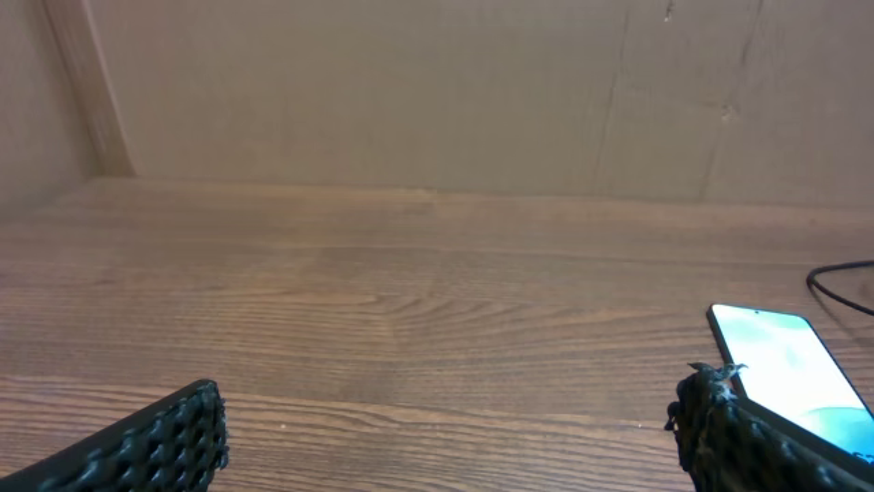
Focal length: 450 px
<question>How far ahead of your fingertips is the phone located at (794, 380), counting only the way the gripper faces, in metres? Format: JSON</question>
<answer>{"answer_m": 0.169}</answer>
<question>Would you need to slide right to line up with the phone located at (794, 380)? Format: JSON</question>
<answer>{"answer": true}</answer>
